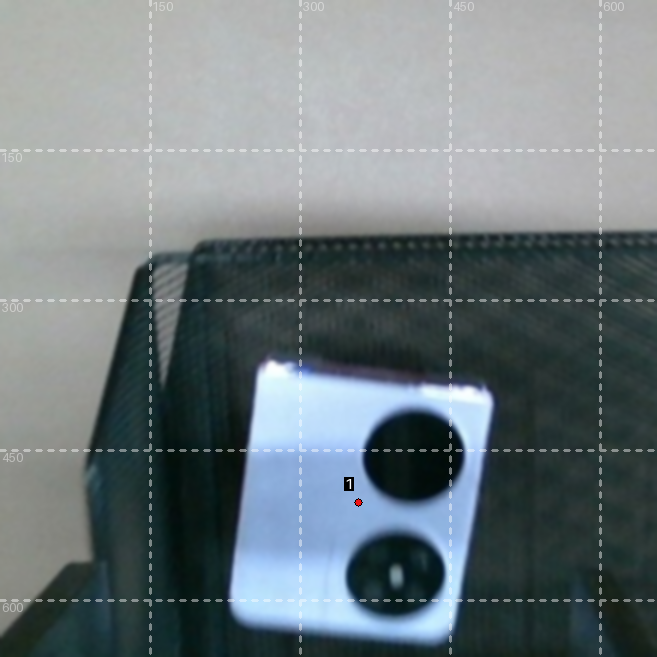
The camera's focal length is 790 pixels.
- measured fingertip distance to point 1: 0.083m
